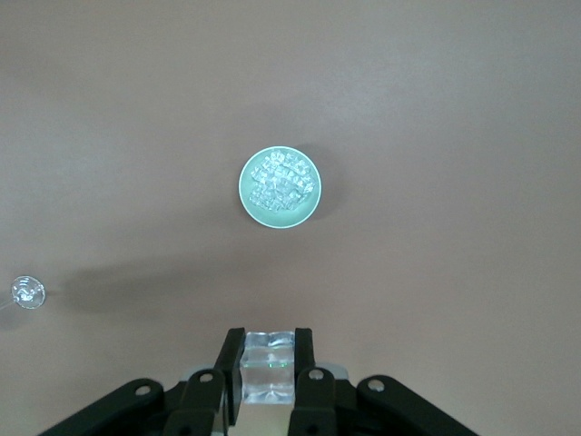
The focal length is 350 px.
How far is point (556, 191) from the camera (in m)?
0.596
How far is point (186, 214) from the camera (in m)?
0.649
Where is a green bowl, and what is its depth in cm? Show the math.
Location: (285, 218)
Edge pixels: (280, 146), (280, 228)
Size in the image = 228 - 146 = 82 px
Physical size ≈ 13.7 cm
Depth = focal length × physical size / size in the image = 350 × 13.7 / 82 = 58.5 cm
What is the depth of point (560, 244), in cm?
61.5
